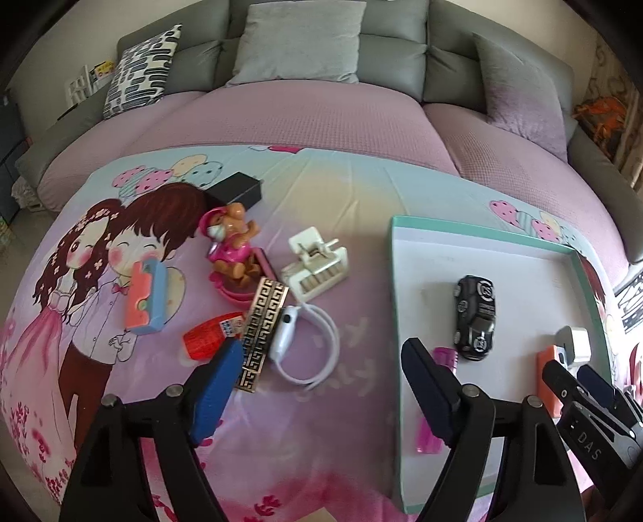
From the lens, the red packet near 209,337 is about 162 mm away.
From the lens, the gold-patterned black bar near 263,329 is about 160 mm away.
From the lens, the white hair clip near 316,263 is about 170 mm away.
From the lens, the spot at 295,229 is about 235 mm away.
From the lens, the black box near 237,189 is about 232 mm away.
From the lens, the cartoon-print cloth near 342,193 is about 265 mm away.
